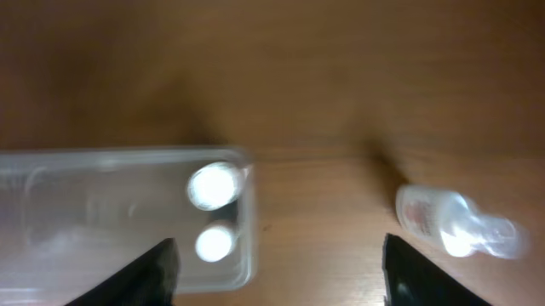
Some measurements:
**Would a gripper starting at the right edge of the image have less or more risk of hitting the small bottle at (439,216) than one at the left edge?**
More.

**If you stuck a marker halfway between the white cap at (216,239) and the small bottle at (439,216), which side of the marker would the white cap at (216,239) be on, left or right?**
Left.

